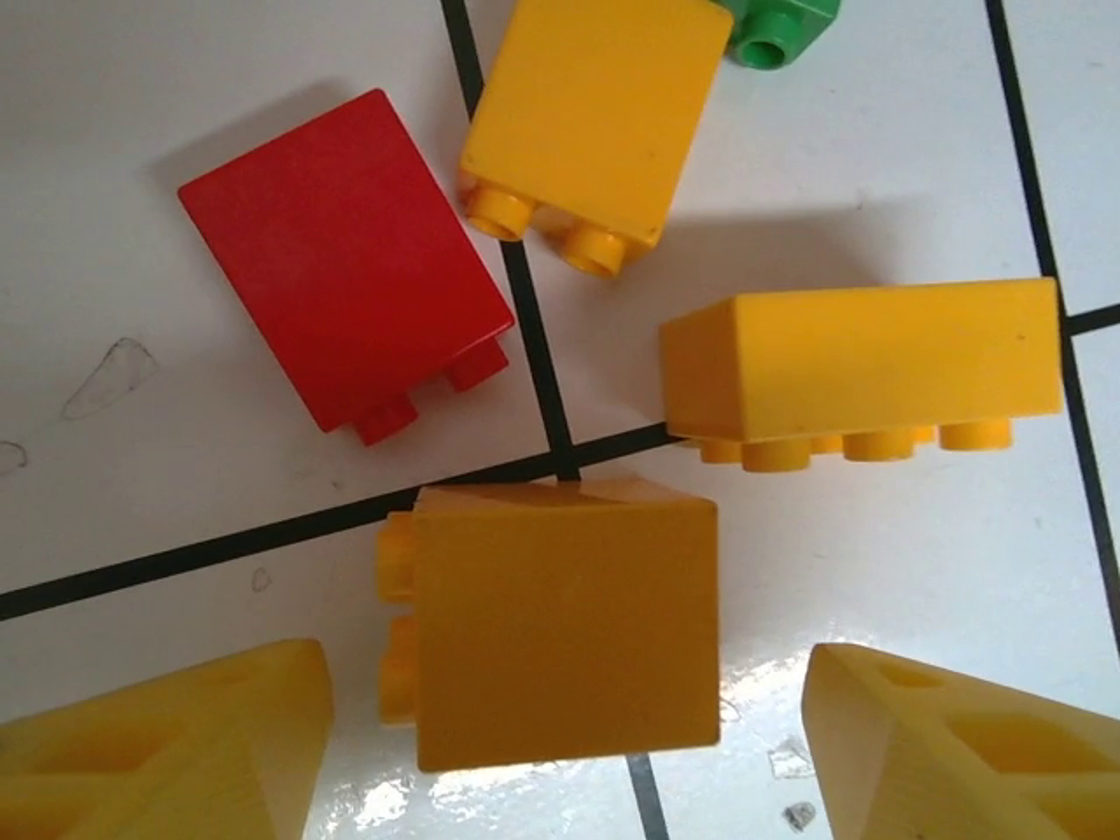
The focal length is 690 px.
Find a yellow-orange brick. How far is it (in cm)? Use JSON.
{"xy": [562, 634], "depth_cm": 8.4}
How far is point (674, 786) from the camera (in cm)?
12.0
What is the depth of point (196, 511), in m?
0.107
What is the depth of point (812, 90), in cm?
12.3
